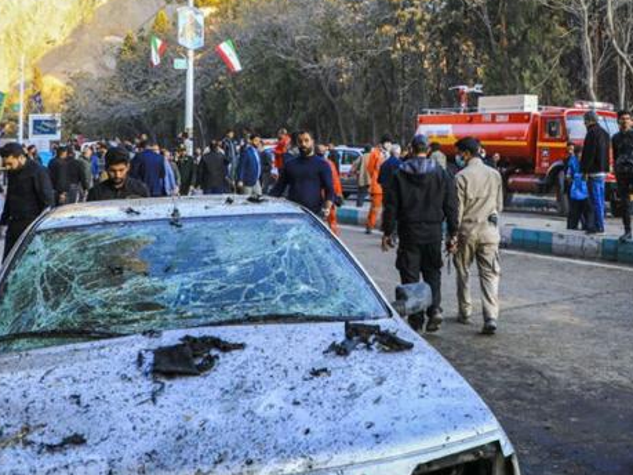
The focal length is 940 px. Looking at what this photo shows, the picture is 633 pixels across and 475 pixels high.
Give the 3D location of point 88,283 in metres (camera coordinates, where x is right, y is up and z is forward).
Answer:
(-0.94, -0.19, 3.97)

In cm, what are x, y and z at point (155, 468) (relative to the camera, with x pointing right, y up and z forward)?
(-43, -62, 260)

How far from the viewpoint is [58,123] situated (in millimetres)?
53322

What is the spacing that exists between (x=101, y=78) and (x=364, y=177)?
47.6 meters

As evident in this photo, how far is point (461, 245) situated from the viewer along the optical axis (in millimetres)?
8456

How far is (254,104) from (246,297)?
43.3m

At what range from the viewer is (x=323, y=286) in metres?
4.02

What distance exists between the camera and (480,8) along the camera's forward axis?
110ft

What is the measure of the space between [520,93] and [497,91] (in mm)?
1254

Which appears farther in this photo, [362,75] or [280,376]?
[362,75]

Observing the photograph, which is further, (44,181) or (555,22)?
(555,22)

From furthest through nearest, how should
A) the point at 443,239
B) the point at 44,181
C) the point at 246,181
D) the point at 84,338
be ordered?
the point at 246,181 > the point at 44,181 > the point at 443,239 > the point at 84,338

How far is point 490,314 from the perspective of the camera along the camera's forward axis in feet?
26.8

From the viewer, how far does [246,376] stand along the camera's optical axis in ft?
10.2

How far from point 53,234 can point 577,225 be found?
13.0 m

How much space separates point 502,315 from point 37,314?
6024 mm

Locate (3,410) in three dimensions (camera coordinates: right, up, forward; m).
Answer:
(-0.95, -0.52, 2.97)

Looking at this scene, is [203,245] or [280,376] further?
[203,245]

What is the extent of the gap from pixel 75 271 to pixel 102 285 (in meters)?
0.17

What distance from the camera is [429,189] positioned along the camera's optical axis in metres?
8.15

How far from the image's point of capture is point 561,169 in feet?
63.8

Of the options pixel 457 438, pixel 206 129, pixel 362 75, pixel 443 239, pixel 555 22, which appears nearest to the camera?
pixel 457 438

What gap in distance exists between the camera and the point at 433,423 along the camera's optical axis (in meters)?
2.85
